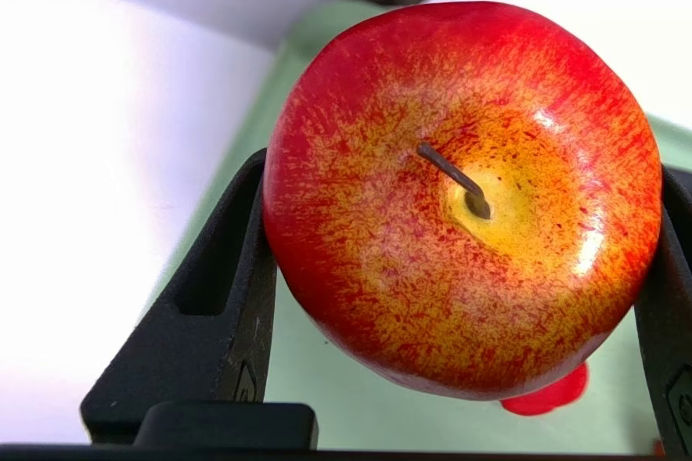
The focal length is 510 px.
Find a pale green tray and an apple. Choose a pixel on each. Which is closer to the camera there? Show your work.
Pale green tray: at (375, 416), depth: about 25.3 cm
Apple: at (462, 184), depth: about 8.0 cm
Comparison: 8.0 < 25.3
Closer to the camera: apple
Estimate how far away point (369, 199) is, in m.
0.08
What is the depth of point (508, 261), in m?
0.08
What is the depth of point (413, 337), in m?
0.08
